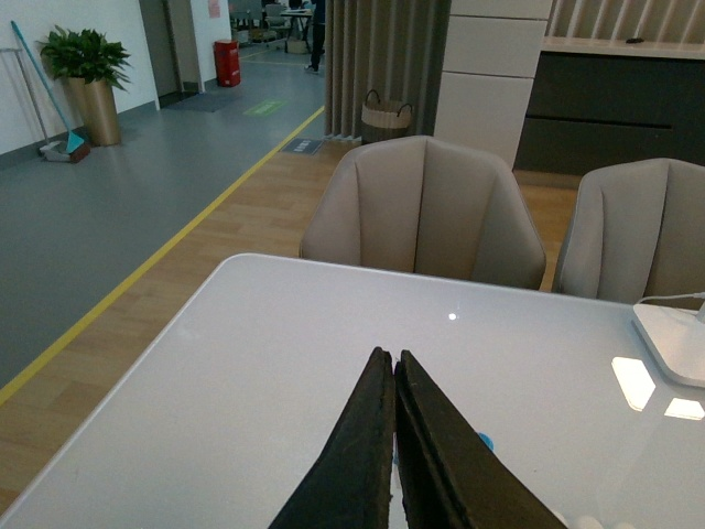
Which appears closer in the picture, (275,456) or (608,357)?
(275,456)

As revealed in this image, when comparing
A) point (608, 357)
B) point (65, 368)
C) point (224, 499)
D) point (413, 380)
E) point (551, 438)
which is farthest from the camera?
point (65, 368)

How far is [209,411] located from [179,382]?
0.068 metres

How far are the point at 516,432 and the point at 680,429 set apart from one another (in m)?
0.200

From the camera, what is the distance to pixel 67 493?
1.393 ft

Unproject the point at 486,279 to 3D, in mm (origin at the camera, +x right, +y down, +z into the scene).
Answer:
(255, 17, 830)

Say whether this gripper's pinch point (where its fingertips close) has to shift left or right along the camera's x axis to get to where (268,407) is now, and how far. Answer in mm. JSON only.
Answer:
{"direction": "left", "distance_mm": 108}

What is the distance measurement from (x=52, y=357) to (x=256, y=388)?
1.355m

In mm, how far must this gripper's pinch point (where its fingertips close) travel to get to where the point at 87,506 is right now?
456

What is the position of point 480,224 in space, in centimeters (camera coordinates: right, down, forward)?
(23.8, -8.5, 80.6)

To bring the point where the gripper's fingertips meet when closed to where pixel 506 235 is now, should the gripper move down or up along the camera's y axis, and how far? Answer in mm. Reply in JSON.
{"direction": "up", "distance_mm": 84}

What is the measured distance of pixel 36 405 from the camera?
1356 millimetres

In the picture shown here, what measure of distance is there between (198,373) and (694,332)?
723mm

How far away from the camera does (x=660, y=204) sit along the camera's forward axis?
2.436 ft

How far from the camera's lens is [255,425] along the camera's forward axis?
50.1 centimetres

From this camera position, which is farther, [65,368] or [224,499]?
[65,368]

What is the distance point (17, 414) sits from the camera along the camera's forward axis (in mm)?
1327

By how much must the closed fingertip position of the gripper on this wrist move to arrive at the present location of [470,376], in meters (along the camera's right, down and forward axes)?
(0.150, 0.119, 0.481)

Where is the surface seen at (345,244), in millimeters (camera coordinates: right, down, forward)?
(-12, -50, 843)

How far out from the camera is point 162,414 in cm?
50.9

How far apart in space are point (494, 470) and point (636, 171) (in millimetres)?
840

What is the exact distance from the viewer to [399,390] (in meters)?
0.084

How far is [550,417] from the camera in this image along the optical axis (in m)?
0.524

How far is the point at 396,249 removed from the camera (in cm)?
84.8

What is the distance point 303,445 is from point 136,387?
0.754 feet

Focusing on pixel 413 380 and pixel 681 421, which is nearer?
pixel 413 380

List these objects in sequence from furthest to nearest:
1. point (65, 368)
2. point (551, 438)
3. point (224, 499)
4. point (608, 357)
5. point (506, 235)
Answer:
point (65, 368)
point (506, 235)
point (608, 357)
point (551, 438)
point (224, 499)
